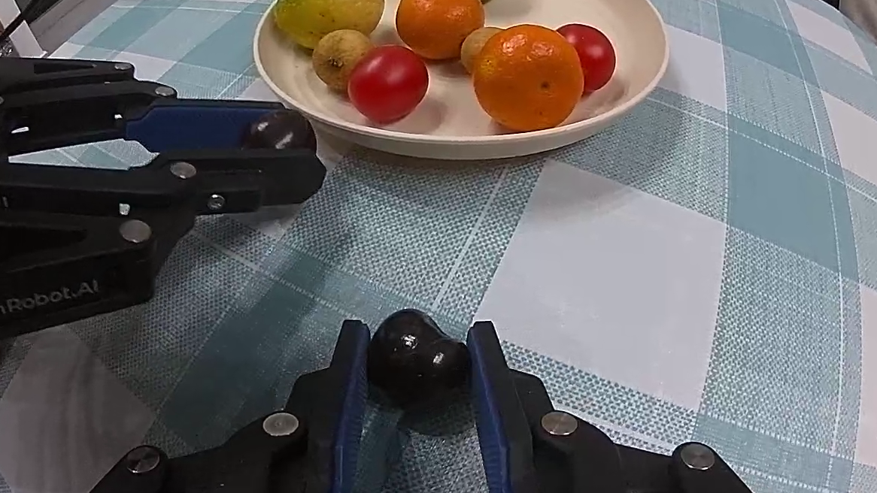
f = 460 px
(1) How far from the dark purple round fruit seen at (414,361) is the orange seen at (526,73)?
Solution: 4.0 in
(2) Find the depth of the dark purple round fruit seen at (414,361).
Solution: 4.4 in
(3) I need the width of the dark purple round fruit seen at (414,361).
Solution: 1.0 in
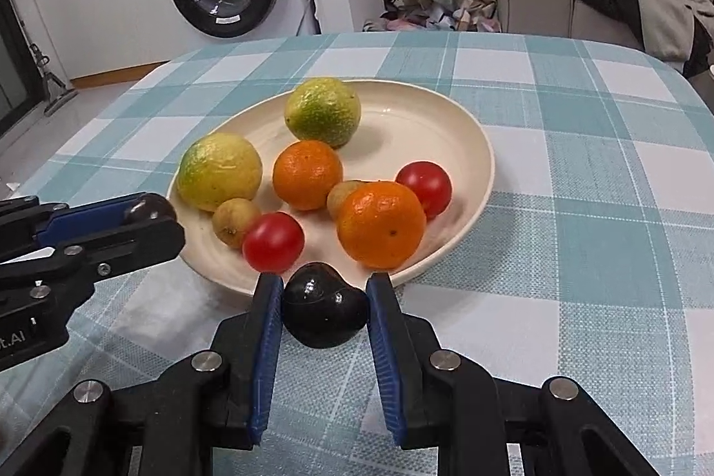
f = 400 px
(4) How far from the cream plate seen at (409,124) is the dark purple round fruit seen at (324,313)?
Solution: 7.5 in
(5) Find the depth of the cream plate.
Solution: 10.7 in
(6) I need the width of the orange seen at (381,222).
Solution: 1.5 in
